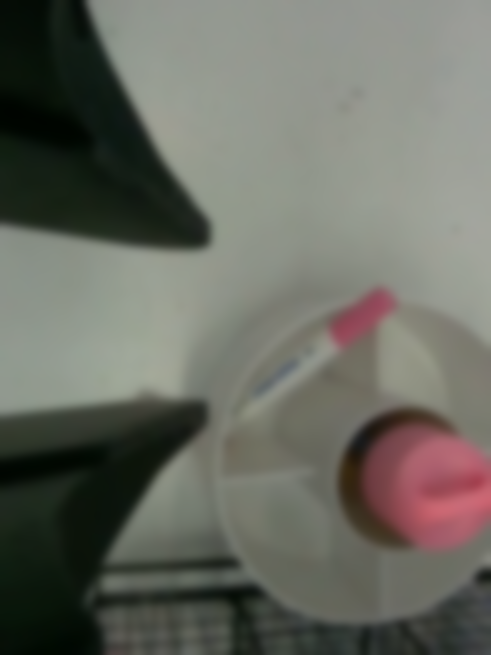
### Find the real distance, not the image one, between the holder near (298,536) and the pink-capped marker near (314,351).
approx 4.5 inches

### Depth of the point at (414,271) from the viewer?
Estimated at 14.7 inches.

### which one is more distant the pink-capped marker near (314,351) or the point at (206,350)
The more distant is the point at (206,350).

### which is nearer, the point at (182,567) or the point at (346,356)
The point at (346,356) is closer to the camera.

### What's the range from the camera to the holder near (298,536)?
Its depth is about 12.9 inches.

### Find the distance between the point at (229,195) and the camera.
The camera is 13.7 inches from the point at (229,195).

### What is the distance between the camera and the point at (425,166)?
It's roughly 14.6 inches from the lens.

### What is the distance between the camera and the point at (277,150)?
13.9 inches or so.

